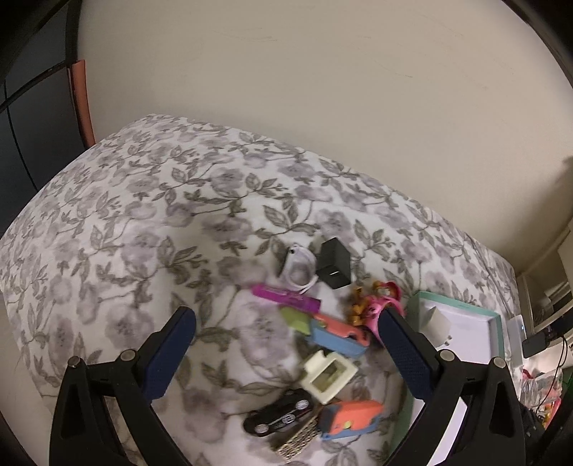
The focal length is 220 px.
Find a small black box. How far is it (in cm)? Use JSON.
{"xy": [333, 262], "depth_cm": 24.8}
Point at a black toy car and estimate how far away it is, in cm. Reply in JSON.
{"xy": [295, 403], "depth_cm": 16.3}
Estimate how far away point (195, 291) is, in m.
0.25
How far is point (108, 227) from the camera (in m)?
0.27
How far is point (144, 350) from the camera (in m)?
0.07
